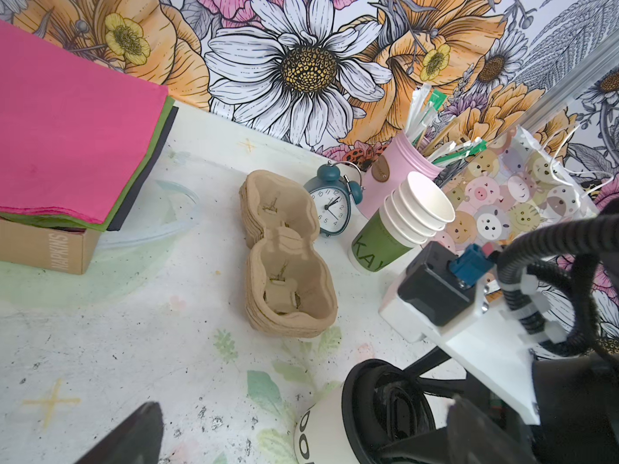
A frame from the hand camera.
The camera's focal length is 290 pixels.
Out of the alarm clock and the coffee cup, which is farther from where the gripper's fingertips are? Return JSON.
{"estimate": "alarm clock"}
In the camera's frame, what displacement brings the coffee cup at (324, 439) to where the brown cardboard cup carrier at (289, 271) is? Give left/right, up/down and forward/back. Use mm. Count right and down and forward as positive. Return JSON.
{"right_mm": -37, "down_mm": -127, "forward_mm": 114}
